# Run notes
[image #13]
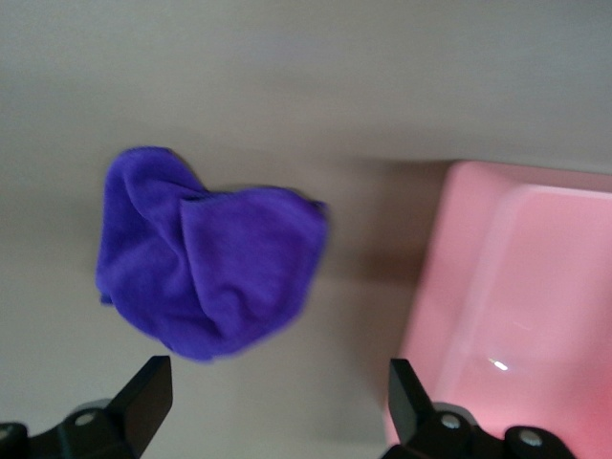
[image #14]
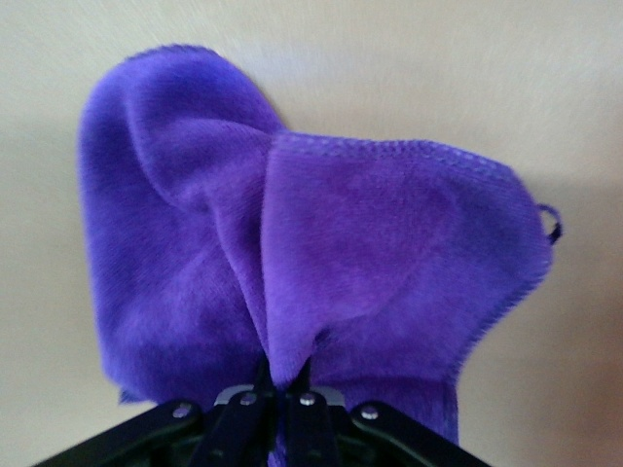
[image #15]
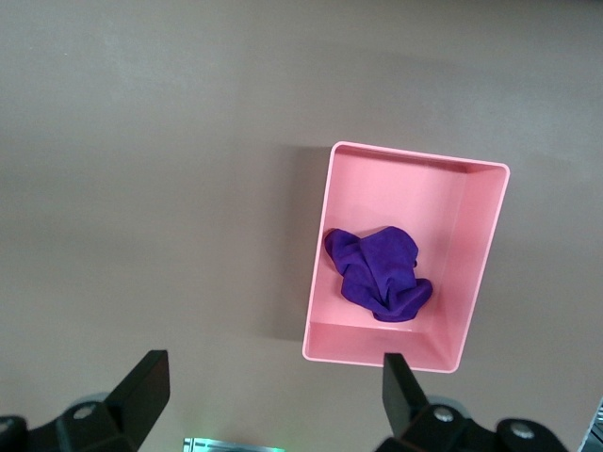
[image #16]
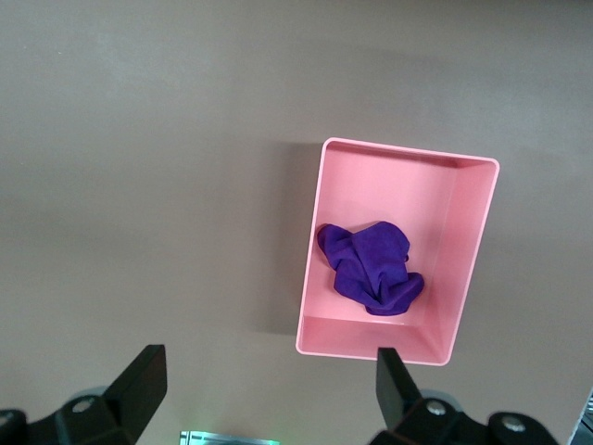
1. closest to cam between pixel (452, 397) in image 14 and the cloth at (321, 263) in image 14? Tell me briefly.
The cloth at (321, 263) in image 14, it seems.
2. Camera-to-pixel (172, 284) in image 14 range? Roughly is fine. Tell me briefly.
Depth: 14 centimetres.
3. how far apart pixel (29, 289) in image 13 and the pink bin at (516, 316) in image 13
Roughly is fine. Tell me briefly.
About 46 centimetres apart.
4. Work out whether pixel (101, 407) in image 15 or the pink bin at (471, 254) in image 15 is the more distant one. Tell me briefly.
That would be the pink bin at (471, 254) in image 15.
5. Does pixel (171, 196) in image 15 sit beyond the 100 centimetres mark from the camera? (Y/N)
N
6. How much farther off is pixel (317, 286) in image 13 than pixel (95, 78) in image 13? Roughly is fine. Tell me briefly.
8 centimetres.
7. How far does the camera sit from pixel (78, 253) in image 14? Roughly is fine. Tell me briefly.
16 centimetres, roughly.
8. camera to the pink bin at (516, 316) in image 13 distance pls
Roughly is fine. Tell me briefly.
36 centimetres, roughly.
